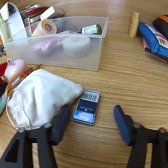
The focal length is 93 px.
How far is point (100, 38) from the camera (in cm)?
11.4
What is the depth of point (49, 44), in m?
0.136
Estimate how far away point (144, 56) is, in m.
0.208
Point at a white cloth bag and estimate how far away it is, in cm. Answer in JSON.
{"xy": [43, 95], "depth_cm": 10.0}
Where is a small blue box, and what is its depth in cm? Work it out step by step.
Pixel: (87, 106)
Opposite edges: (77, 104), (97, 108)
Size in pixels = √((97 - 77)² + (108 - 104)²) = 20 px
Real size ≈ 2.6 cm
Distance from the camera = focal length · real size / size in pixels = 93 · 2.6 / 20 = 12.1 cm
